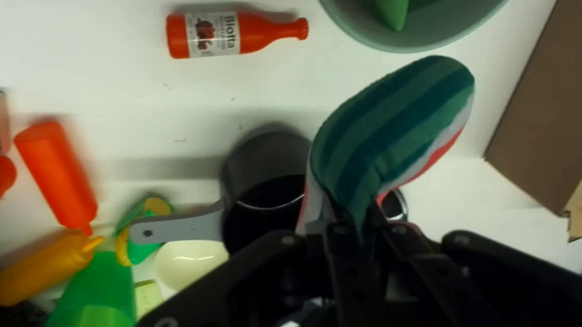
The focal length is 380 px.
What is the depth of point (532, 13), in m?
0.36
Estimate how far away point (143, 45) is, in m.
0.30
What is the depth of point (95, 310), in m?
0.34
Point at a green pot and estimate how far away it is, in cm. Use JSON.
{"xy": [416, 36], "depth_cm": 26.4}
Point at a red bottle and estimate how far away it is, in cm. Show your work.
Position in the image: (260, 31)
Opposite edges: (166, 37), (308, 26)
Size in the image = sqrt((308 - 166)^2 + (37 - 26)^2) = 142 px
Actual size ≈ 10.9 cm
Depth = focal length * actual size / size in the image = 380 * 10.9 / 142 = 29.2 cm
